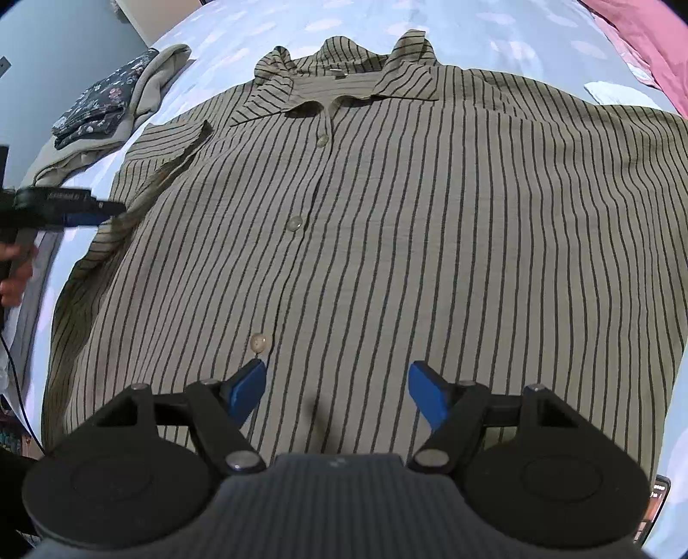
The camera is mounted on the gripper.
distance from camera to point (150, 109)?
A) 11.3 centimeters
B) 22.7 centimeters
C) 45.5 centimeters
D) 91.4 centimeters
C)

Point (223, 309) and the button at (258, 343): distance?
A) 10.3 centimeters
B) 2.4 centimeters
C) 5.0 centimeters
C)

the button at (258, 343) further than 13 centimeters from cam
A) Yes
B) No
A)

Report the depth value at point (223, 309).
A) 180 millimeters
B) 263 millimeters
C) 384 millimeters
B)

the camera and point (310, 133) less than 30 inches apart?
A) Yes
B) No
A)

